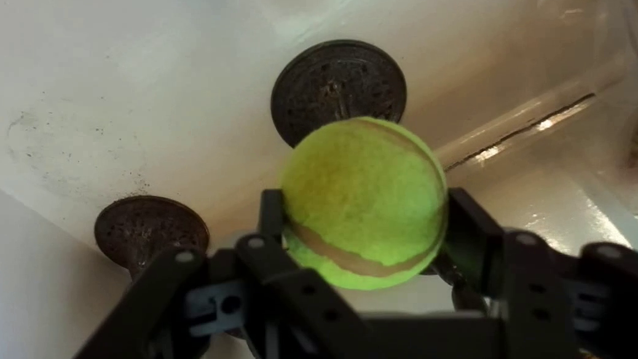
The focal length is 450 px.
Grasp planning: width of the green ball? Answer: 5.2 centimeters
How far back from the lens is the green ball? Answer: 13.8 centimeters
